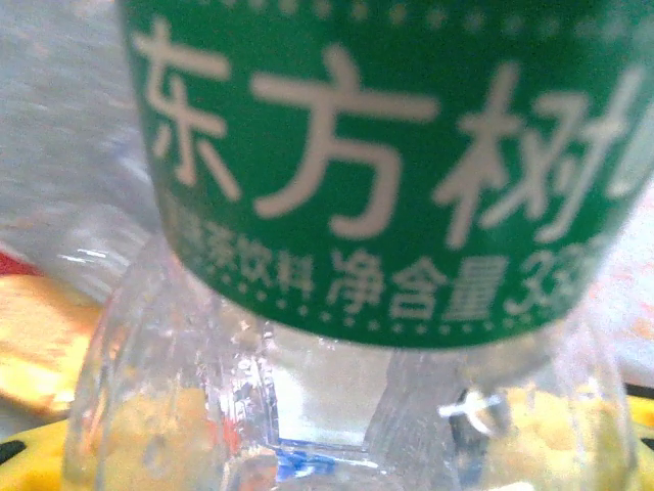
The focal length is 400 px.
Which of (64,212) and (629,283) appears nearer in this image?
(64,212)

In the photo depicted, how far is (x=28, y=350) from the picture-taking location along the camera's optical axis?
204 millimetres

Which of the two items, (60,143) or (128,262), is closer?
(128,262)

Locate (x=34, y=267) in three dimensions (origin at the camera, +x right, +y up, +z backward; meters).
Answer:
(-0.166, -0.012, -0.230)

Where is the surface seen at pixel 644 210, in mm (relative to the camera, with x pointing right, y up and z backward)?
(407, 46, -503)

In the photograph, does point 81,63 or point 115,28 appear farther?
point 115,28

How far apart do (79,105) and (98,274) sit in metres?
0.183

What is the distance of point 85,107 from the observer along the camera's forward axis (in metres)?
0.343

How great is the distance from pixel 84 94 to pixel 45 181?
0.311 feet

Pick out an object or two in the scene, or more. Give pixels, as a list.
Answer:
- green label (378, 153)

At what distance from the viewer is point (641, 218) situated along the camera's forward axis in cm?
50.6

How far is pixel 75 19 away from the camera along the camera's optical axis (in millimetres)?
374

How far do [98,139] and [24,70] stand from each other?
0.265 ft

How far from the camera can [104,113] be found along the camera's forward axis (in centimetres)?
35.0

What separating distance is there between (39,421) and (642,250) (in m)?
0.635

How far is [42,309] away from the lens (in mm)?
214

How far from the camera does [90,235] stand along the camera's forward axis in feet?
0.806

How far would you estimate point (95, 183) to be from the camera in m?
0.321
